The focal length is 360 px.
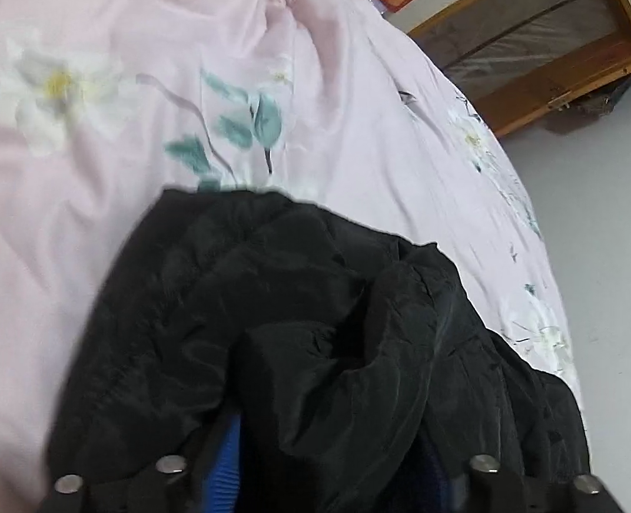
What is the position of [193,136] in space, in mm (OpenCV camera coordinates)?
(-73, -73, 201)

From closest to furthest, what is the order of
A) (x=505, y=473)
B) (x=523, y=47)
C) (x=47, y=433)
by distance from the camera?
1. (x=505, y=473)
2. (x=47, y=433)
3. (x=523, y=47)

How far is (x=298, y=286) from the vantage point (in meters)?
0.131

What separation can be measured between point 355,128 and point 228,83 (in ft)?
0.483

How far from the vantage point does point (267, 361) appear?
0.333 ft

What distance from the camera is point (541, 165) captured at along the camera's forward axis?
1896mm

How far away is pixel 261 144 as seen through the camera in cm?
24.1

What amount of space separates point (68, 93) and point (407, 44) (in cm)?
83.1

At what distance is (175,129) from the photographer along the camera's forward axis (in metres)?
0.193

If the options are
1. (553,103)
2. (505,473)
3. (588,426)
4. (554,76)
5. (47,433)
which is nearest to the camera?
(505,473)

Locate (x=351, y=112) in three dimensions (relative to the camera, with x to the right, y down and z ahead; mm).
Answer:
(34, -144, 340)

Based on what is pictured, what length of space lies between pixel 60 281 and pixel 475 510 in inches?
6.51

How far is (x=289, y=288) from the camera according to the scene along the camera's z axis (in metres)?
0.129

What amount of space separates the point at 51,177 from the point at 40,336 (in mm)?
75

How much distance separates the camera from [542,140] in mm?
2011

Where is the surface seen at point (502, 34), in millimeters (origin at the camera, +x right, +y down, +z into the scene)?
(1398, -1775, 2149)

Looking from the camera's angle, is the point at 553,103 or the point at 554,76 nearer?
the point at 553,103

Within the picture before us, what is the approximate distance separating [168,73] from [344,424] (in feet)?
0.738

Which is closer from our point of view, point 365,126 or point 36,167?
point 36,167

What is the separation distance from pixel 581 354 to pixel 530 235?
806 mm

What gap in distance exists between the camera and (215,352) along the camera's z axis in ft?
0.362

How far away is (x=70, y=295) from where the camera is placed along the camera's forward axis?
0.128m

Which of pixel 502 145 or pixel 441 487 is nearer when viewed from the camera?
pixel 441 487
